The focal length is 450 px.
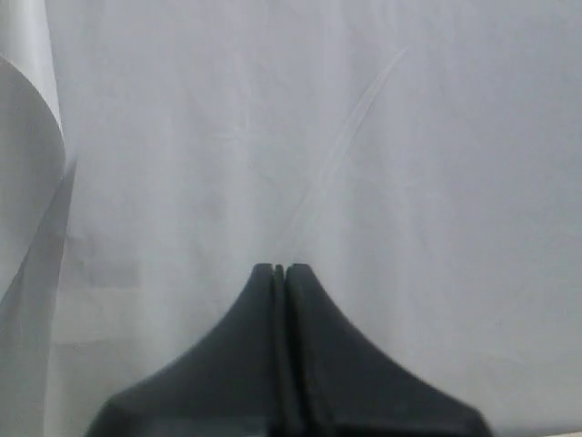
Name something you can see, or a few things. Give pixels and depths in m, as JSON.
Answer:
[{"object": "white curtain", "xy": [409, 137], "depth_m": 0.681}]

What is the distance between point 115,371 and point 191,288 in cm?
15.0

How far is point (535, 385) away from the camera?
744 mm

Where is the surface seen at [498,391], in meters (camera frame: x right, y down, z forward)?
(0.339, 0.313, 0.732)

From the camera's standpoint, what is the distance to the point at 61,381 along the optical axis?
1.977ft

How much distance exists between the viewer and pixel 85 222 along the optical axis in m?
0.60

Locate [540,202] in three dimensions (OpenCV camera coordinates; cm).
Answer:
(40.7, 0.7, 73.2)

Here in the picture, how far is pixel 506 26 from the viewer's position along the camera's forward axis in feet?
2.29

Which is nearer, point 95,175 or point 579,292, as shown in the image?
point 95,175

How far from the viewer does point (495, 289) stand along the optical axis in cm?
72.4

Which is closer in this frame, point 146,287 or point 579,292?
point 146,287

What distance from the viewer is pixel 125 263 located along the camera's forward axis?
0.61m

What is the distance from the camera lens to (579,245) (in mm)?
753

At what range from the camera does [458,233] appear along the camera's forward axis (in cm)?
70.7

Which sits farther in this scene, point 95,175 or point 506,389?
point 506,389

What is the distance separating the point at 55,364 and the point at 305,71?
0.52 metres

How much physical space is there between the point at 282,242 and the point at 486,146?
357 millimetres

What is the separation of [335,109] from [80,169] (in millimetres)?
359
